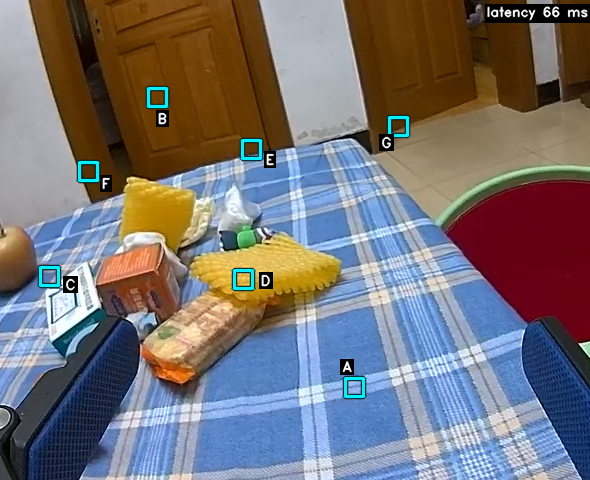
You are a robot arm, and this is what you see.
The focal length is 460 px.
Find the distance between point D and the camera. About 28 centimeters.
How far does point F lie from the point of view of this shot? About 194 centimeters.
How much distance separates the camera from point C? About 43 centimeters.
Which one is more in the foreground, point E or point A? Point A.
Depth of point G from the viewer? About 235 centimeters.
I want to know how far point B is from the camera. About 218 centimeters.
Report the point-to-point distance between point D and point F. About 193 centimeters.
